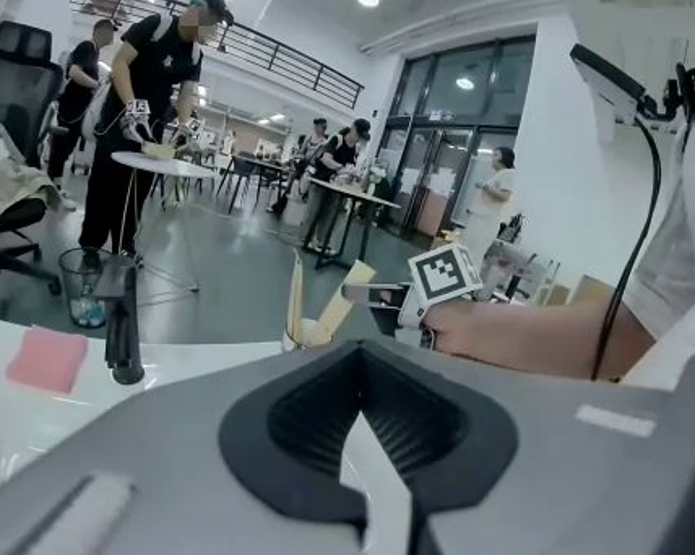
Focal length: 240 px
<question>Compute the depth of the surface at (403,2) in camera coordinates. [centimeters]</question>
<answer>Approx. 329 centimeters.</answer>
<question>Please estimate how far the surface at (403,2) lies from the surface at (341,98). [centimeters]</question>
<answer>Approx. 292 centimeters.</answer>
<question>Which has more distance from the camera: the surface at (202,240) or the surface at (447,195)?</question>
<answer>The surface at (447,195).</answer>
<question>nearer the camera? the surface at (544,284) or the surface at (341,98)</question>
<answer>The surface at (544,284).</answer>
